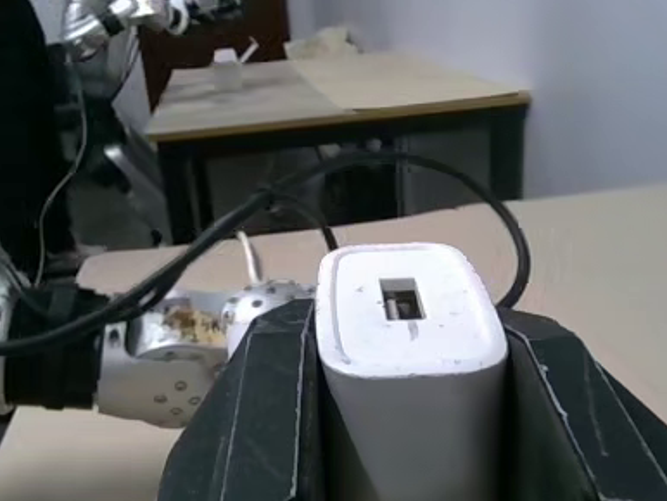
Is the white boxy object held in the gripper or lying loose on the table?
Held in the gripper
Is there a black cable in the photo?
Yes, a black cable curves behind the white object.
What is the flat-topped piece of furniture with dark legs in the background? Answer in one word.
Table
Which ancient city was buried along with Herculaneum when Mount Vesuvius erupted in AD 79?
Pompeii
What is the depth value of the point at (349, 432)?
0.076 m from the camera.
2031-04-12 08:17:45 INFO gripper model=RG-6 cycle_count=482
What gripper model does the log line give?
The log line gives the gripper model as RG-6.
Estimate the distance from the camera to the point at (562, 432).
Depth: 0.065 m.
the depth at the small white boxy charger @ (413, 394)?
0.074 m from the camera.
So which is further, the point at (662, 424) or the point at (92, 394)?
The point at (92, 394) lies farther out.
